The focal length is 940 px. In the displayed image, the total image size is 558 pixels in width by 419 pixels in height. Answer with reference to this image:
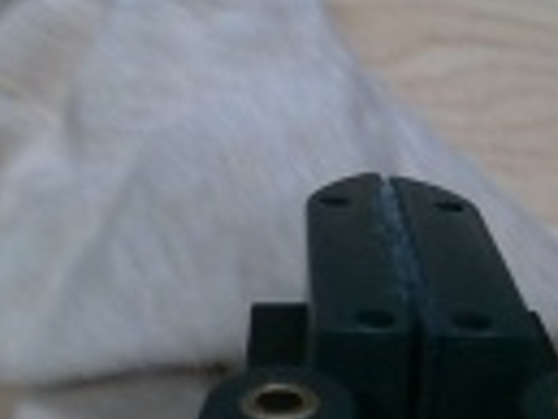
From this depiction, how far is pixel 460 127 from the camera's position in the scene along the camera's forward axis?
16.2cm

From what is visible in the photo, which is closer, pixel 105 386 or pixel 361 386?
pixel 361 386

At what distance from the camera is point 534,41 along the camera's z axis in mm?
174

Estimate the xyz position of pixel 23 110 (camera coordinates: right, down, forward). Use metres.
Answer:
(-0.038, -0.015, 0.141)

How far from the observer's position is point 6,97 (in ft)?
0.466

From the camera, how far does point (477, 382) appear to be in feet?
0.249

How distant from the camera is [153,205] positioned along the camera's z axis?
0.366ft

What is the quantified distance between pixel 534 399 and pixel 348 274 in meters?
0.021

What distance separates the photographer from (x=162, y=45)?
0.132 m

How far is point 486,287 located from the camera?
8.3 centimetres

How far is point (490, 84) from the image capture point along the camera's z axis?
0.551 feet

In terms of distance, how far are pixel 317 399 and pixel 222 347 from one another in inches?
1.16

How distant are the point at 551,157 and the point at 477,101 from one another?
0.016 m

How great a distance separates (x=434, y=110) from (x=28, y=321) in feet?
0.278

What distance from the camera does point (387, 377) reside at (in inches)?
3.05

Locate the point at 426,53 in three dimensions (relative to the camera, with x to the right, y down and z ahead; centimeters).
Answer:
(2.7, -2.8, 17.1)

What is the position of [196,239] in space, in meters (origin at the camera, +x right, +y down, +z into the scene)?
(-0.009, 0.004, 0.109)
